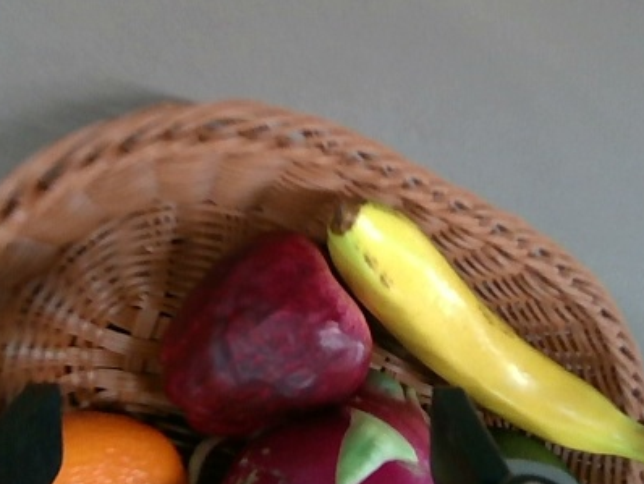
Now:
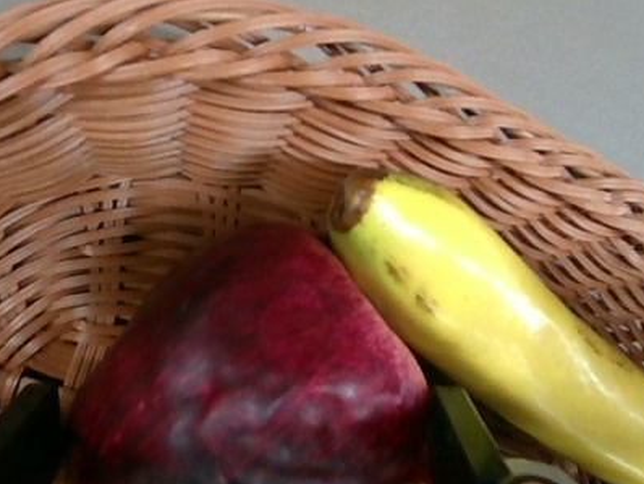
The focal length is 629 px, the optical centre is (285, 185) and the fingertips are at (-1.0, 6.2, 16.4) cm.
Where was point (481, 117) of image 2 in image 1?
[396, 172]
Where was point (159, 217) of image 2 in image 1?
[195, 228]
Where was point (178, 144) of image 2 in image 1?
[211, 184]
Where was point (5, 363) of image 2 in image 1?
[97, 319]
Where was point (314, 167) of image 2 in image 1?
[294, 198]
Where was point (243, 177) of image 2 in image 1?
[249, 203]
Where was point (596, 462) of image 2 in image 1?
[484, 395]
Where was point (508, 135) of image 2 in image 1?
[415, 182]
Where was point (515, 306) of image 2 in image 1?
[439, 288]
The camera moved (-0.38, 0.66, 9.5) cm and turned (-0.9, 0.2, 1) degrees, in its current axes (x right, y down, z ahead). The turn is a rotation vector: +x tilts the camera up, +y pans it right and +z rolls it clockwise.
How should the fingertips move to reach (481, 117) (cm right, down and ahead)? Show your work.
In image 1: (396, 172)
Lens distortion: small
Without the rotation = (396, 172) rotated by (0.9, -0.2, -1) degrees = (393, 160)
Disparity in x = 393 − 481 = -88 px
Pixels from centre = 393 − 285 = 108 px
Depth = (focal length × move right − pixels from centre × move ahead) / disparity = (629 × (-0.38) − 108 × 9.5) / (-88) = (-239.02 − 1026) / (-88) = -1265.02 / (-88) = 14.4 cm
Right of the camera = (x − centre x) × depth / focal length = (481 − 285) × 14.4 / 629 = 4.5 cm
Down from the camera = (y − centre y) × depth / focal length = (117 − 185) × 14.4 / 629 = -1.6 cm
Offset = (right, down, depth) − fingertips = (4.5, -1.6, 14.4) − (-1.0, 6.2, 16.4) = (5.5, -7.8, -2.0) cm
If I closed now, would that point be between the fingertips? no
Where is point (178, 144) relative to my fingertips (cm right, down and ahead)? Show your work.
In image 1: (211, 184)
Lens distortion: small
Without the rotation = (211, 184) rotated by (0.9, -0.2, -1) degrees = (209, 175)
Disparity in x = 209 − 178 = 31 px
Pixels from centre = 209 − 285 = -76 px
Depth = (focal length × move right − pixels from centre × move ahead) / disparity = (629 × (-0.38) − (-76) × 9.5) / 31 = (-239.02 − (-722)) / 31 = 482.98 / 31 = 15.6 cm
Right of the camera = (x − centre x) × depth / focal length = (178 − 285) × 15.6 / 629 = -2.7 cm
Down from the camera = (y − centre y) × depth / focal length = (144 − 185) × 15.6 / 629 = -1.0 cm
Offset = (right, down, depth) − fingertips = (-2.7, -1.0, 15.6) − (-1.0, 6.2, 16.4) = (-1.7, -7.2, -0.8) cm
If I closed now, would that point be between the fingertips? no
